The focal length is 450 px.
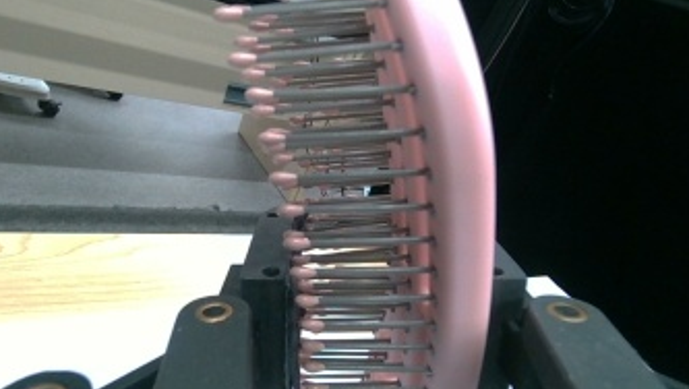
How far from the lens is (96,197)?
128.7 centimetres

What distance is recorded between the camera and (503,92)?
4.423ft

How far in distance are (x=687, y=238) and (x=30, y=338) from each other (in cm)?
122.3

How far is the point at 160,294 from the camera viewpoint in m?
0.280

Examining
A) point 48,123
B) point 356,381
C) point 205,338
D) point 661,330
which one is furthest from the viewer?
point 48,123

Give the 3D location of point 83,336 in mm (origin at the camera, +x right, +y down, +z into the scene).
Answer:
(-135, 73, 220)

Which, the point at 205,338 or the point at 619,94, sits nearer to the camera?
the point at 205,338

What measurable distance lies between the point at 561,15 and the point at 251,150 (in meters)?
1.231

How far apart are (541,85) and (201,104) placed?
0.996 meters

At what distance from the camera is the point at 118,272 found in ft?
0.935

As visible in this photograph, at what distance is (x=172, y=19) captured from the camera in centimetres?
114.5

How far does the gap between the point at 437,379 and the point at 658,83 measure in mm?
1270

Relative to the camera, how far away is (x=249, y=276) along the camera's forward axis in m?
0.082

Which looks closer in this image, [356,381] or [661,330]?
[356,381]

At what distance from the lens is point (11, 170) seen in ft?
4.043

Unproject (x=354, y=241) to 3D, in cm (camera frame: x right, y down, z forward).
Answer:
(0.2, 0.9, 8.3)

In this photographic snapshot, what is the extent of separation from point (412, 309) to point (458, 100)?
0.037m

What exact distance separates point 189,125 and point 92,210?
76.2cm

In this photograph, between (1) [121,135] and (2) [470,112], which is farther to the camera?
(1) [121,135]

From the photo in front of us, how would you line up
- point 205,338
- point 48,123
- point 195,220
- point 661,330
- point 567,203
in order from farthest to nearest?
1. point 48,123
2. point 195,220
3. point 567,203
4. point 661,330
5. point 205,338

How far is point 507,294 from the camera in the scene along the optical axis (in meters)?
0.083

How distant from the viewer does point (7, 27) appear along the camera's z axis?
38.95 inches

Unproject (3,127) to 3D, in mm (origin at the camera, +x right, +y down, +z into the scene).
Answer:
(-1106, -219, 1384)
